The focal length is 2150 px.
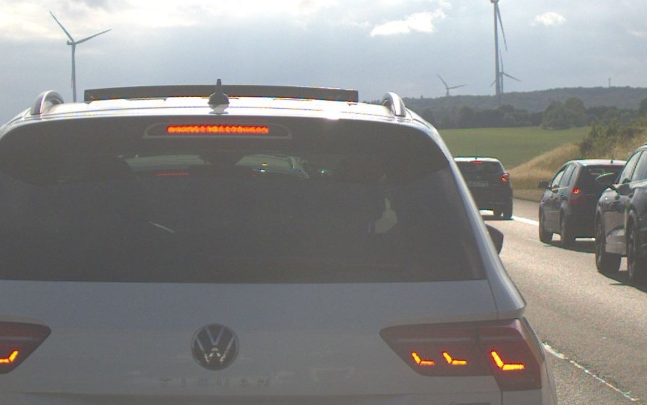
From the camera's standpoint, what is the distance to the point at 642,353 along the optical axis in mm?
16283

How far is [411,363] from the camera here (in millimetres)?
5086

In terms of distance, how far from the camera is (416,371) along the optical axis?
5218 mm

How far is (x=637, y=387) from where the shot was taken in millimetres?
13954

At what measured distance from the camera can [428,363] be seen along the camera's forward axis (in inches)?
201

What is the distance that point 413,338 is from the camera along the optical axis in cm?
507

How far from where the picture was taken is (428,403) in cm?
506
